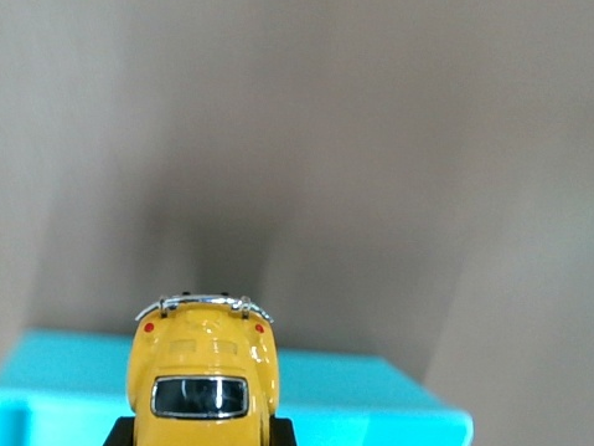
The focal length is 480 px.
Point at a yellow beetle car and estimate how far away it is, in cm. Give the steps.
Position in the image: (202, 369)
Edge pixels: (135, 424), (268, 424)
Apparent span = 268 - 135 = 133 px
Physical span ≈ 3.9 cm
Depth = focal length · physical span / apparent span = 480 · 3.9 / 133 = 14.1 cm
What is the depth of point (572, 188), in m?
0.409
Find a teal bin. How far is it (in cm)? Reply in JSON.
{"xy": [35, 400], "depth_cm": 24.7}
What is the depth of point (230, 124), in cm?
32.8
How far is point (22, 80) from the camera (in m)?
0.292
